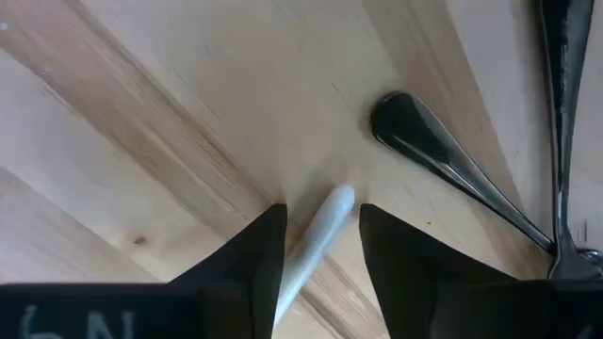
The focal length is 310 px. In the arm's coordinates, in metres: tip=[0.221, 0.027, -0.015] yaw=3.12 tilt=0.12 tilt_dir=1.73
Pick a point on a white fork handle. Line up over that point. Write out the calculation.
White fork handle: pixel (316, 239)
Spot straight below the gripper: (330, 221)
Error right in the image ≈ -0.006 m
Error up in the image ≈ -0.003 m
Image right, in the arm's axes = (cos(yaw), sin(yaw)) = (cos(3.12), sin(3.12)) = (-1.000, 0.022)
Image up, in the arm's axes = (-sin(yaw), cos(yaw)) = (-0.022, -1.000)
Move = error right × image right + error up × image up = -0.006 × (-1.000, 0.022) + (-0.003) × (-0.022, -1.000) = (0.006, 0.003) m
Goal = tip + move = (0.221, 0.027) + (0.006, 0.003) = (0.227, 0.030) m
Distance to move = √(0.006² + 0.003²) = 0.007 m
Lined up already (within 0.02 m)? 0.007 < 0.02, so yes
